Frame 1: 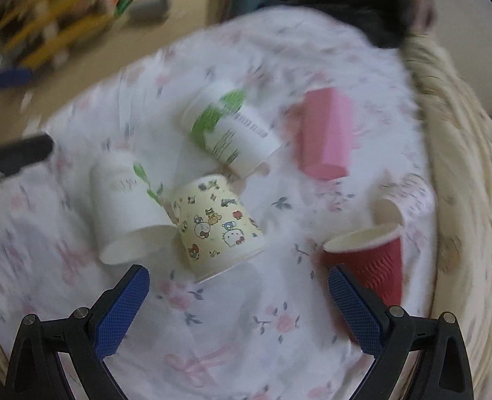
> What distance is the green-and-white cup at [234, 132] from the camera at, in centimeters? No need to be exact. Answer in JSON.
{"value_cm": 18}
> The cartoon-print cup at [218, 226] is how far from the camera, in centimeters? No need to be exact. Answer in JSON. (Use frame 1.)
{"value_cm": 15}
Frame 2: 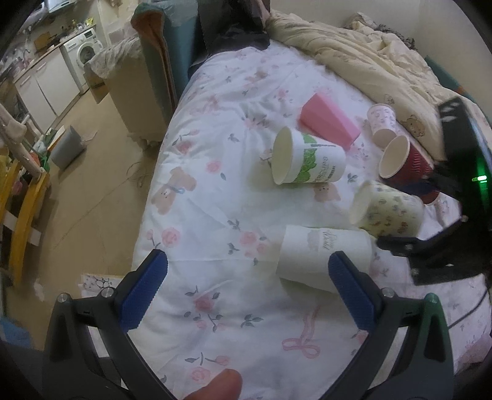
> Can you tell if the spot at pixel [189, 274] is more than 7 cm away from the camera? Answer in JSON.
{"value": true}
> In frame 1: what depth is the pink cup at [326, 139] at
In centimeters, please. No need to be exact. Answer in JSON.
{"value_cm": 21}
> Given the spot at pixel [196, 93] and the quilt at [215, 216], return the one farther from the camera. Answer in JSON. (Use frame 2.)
{"value": "spot at pixel [196, 93]"}
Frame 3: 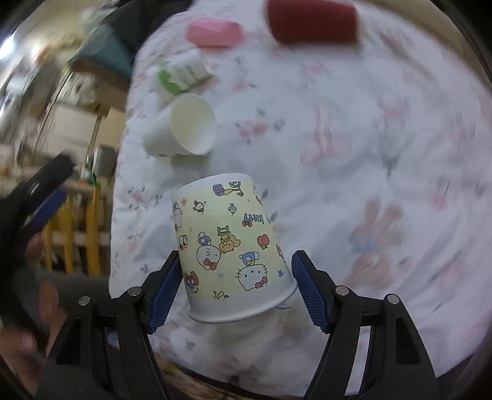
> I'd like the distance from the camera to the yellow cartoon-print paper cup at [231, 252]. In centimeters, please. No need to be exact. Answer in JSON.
{"value_cm": 8}
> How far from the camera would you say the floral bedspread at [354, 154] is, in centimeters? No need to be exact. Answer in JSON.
{"value_cm": 15}
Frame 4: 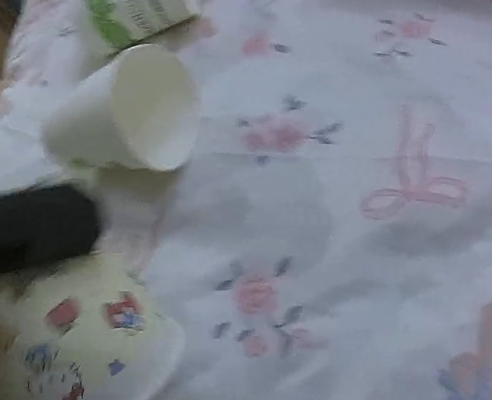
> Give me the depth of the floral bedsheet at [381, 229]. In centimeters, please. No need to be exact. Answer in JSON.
{"value_cm": 19}
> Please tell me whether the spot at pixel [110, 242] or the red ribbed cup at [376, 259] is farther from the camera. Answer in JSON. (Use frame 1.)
{"value": "red ribbed cup at [376, 259]"}
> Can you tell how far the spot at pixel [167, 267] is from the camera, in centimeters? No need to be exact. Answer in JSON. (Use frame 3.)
{"value_cm": 9}
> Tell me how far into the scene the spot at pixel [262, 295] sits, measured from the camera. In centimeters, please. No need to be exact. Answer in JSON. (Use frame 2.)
{"value_cm": 18}
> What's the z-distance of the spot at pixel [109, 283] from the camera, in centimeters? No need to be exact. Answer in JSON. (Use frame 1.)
{"value_cm": 18}
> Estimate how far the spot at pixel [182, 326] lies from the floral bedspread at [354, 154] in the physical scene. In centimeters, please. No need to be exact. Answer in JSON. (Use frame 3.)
{"value_cm": 28}
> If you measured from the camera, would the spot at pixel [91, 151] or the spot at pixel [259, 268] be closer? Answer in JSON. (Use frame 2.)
{"value": "spot at pixel [259, 268]"}
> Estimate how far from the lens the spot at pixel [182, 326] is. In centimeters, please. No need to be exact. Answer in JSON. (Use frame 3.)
{"value_cm": 20}
